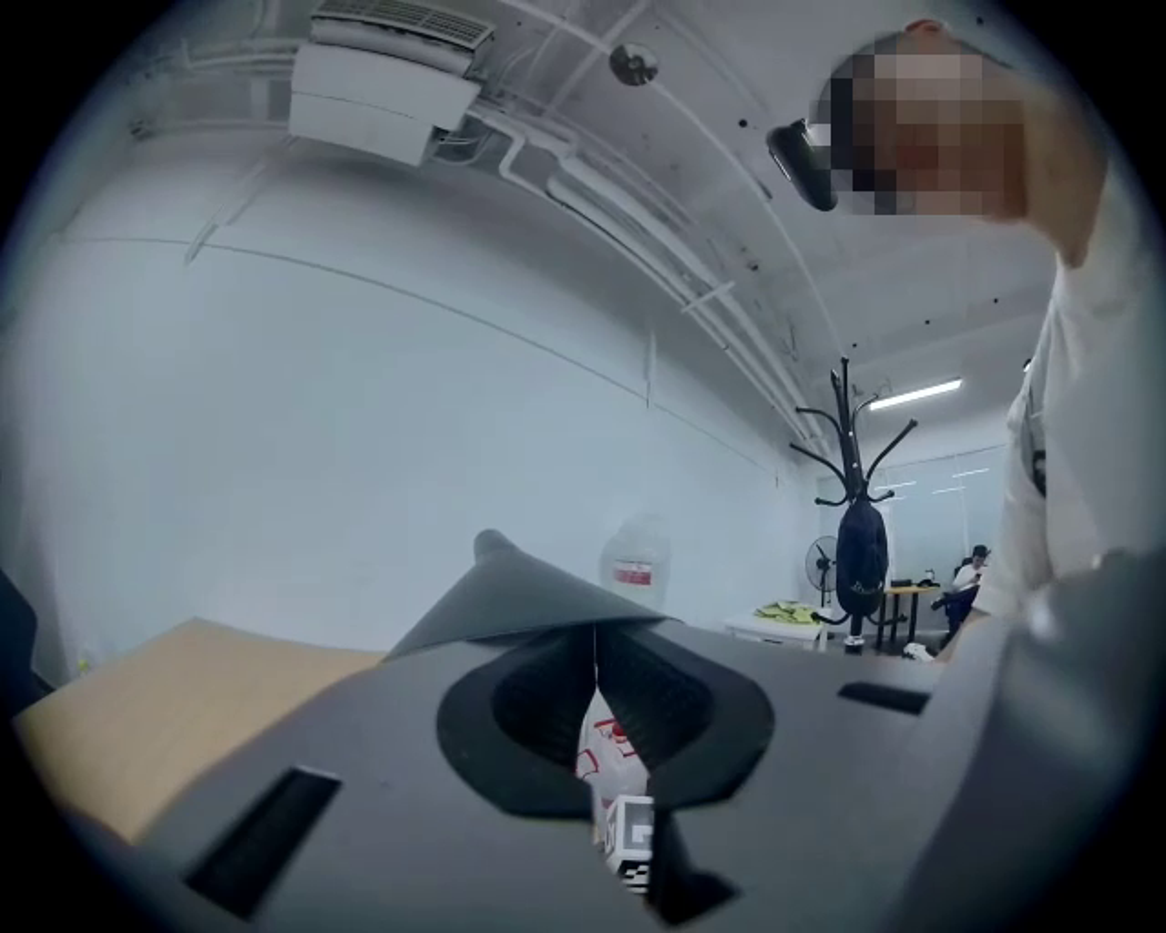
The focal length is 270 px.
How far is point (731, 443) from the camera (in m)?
2.385
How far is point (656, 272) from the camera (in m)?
1.436
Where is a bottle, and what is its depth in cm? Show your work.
Position in the image: (633, 554)
Endpoints: (601, 554), (670, 565)
Size in the image = sqrt((670 - 601)^2 + (565 - 554)^2) = 70 px
Real size: about 32.8 cm
Distance = focal length * real size / size in the image = 270 * 32.8 / 70 = 126.5 cm
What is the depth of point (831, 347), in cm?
272.1
